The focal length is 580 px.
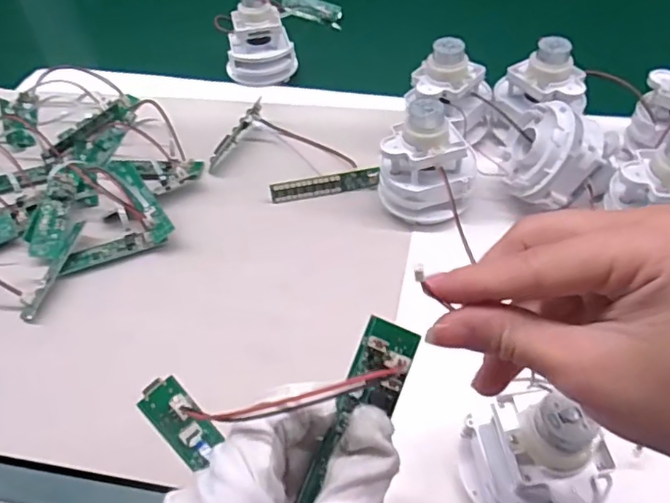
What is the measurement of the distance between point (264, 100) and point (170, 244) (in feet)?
0.540

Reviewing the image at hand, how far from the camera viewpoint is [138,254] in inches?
16.94

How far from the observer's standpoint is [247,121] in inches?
19.92

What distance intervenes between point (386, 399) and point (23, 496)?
0.786ft

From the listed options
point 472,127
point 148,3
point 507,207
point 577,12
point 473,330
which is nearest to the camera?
point 473,330

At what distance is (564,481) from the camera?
0.836ft

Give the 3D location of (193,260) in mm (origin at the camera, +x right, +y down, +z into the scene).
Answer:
(-106, 7, 432)

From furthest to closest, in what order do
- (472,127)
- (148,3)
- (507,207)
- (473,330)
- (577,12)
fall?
(148,3)
(577,12)
(472,127)
(507,207)
(473,330)

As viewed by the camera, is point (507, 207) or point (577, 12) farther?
point (577, 12)

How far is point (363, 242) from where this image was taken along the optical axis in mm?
435

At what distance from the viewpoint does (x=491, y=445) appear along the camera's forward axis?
0.931 feet

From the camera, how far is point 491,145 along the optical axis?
49.2cm

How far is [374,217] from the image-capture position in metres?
0.444

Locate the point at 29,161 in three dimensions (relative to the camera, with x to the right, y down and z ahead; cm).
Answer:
(-27.8, -8.2, 51.9)

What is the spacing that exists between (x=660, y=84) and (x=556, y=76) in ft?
0.252

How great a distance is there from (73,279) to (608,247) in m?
0.364

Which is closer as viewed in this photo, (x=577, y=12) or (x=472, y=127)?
(x=472, y=127)

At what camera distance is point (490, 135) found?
0.490 meters

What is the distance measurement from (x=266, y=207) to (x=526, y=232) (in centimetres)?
28.8

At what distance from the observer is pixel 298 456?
210 millimetres

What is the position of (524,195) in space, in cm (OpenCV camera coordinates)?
(13.6, -4.0, 41.7)
